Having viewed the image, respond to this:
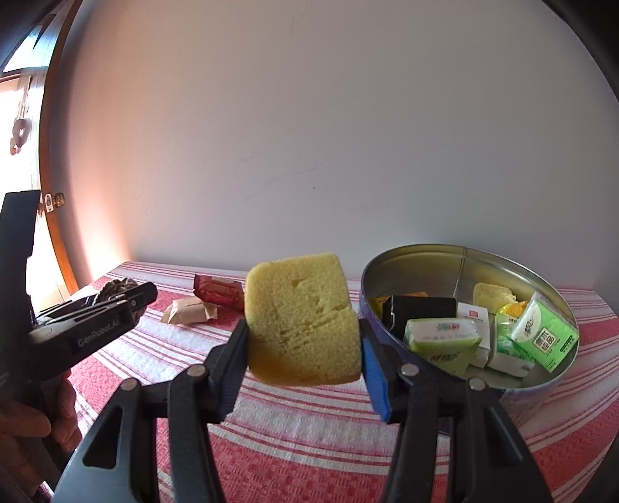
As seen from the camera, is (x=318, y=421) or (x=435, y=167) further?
(x=435, y=167)

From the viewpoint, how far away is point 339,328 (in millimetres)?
109

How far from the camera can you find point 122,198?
40.0 cm

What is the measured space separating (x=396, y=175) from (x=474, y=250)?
0.15m

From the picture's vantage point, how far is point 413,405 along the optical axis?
0.06 meters

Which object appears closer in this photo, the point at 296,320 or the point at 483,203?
the point at 296,320

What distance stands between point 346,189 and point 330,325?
24.3 cm

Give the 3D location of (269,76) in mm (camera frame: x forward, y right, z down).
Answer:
(272, -53, -251)

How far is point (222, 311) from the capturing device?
256 mm

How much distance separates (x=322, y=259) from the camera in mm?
129

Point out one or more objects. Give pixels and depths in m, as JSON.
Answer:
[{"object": "open biscuit tin", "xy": [445, 257], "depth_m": 0.293}, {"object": "yellow sponge", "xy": [305, 322], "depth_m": 0.107}]

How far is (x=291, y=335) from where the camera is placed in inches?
4.23

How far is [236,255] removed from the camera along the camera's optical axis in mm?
393

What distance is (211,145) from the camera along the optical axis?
33.1 centimetres

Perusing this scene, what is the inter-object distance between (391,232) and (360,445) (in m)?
0.27

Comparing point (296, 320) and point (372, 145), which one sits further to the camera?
point (372, 145)

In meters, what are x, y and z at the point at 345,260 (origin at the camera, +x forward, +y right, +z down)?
(0.356, 0.053, 0.013)

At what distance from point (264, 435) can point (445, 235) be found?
12.58 inches
